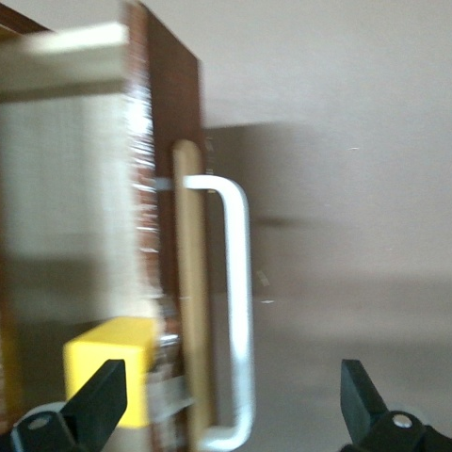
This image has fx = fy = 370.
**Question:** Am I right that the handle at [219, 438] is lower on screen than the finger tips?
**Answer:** Yes.

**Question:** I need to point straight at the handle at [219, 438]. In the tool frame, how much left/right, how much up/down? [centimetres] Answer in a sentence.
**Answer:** The gripper should go 1.3 cm to the left and 7.0 cm down.

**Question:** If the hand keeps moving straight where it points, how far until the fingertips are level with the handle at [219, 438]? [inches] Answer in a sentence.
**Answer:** The forward offset of the handle at [219, 438] from the gripper's fingertips along the gripper's pointing direction is 2.0 in.

